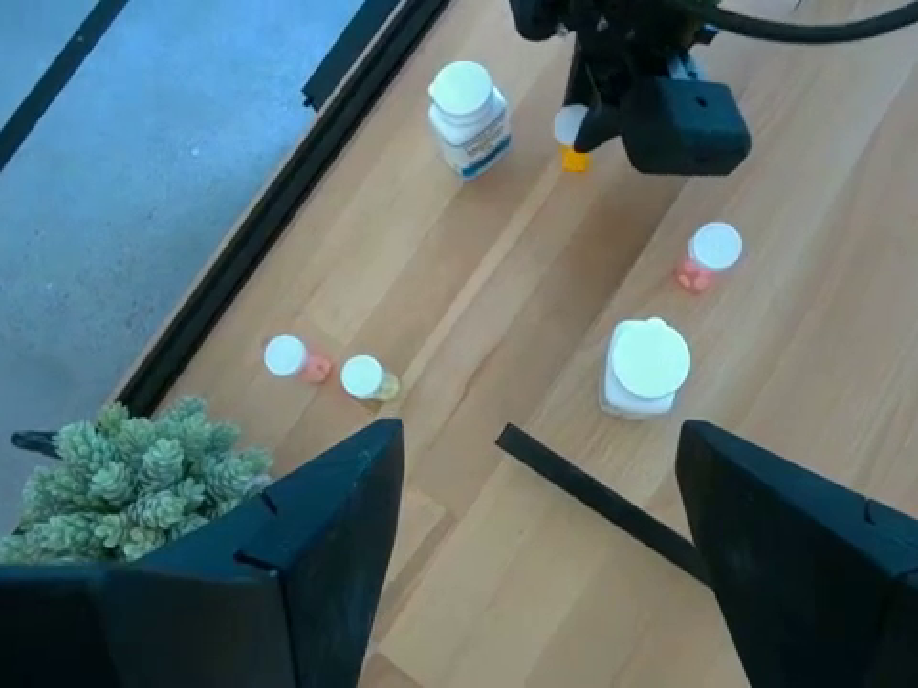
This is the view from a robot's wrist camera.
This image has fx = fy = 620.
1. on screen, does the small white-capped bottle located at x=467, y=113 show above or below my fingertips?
In the image, the small white-capped bottle located at x=467, y=113 is above the fingertips.
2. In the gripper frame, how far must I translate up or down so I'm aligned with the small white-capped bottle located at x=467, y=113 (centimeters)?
Shift 6.3 centimeters up.
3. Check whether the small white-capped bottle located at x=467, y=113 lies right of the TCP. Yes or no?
no
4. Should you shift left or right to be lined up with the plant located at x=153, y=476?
Left, judging by the image.
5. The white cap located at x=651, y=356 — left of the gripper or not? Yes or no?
no
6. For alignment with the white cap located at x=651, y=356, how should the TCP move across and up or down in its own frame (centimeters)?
You'd move 7.4 centimeters right and 5.5 centimeters down.
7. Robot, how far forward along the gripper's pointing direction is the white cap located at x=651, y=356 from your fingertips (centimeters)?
Close to 19.8 centimeters.
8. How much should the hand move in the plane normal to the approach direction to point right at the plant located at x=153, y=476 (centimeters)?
Go 19.0 centimeters left and 12.3 centimeters down.
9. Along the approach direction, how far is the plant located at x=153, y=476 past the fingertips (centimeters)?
19.4 centimeters or so.
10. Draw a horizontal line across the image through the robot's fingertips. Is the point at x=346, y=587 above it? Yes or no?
No.
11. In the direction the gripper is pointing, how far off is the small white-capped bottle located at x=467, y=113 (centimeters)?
33.5 centimeters along the approach axis.
